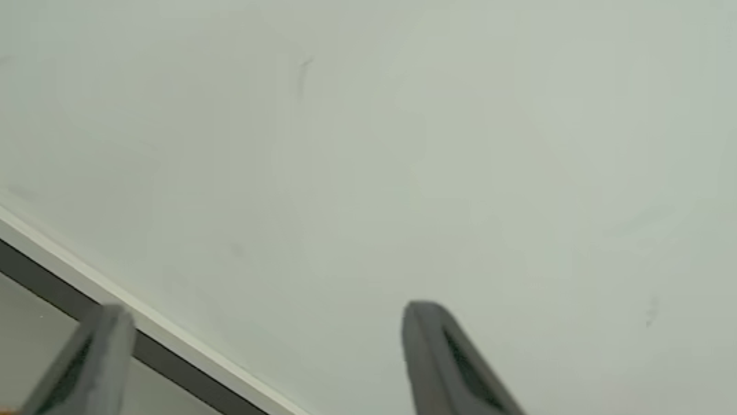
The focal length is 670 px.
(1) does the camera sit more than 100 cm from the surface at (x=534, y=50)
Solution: Nope.
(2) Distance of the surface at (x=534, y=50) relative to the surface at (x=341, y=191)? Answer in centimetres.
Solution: 19.8 cm.
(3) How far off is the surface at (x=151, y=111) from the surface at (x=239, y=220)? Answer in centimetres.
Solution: 13.3 cm.
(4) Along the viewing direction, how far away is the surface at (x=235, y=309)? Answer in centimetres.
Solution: 70.1 cm.
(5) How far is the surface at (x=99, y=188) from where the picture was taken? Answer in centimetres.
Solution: 61.7 cm.
